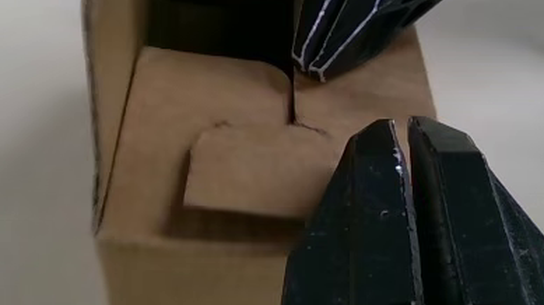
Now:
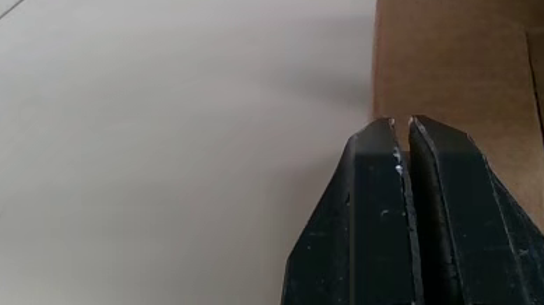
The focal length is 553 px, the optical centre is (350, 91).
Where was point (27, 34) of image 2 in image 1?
out of view
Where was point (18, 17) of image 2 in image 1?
out of view
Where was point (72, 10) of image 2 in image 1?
out of view
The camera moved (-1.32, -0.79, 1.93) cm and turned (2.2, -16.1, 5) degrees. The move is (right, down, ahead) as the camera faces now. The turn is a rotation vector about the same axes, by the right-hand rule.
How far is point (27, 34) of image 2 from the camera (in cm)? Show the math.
Match in image 1: out of view, so can't triangulate
Depth ~ 20.8 cm
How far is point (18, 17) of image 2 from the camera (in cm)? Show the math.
Match in image 1: out of view, so can't triangulate
Depth ~ 21.4 cm
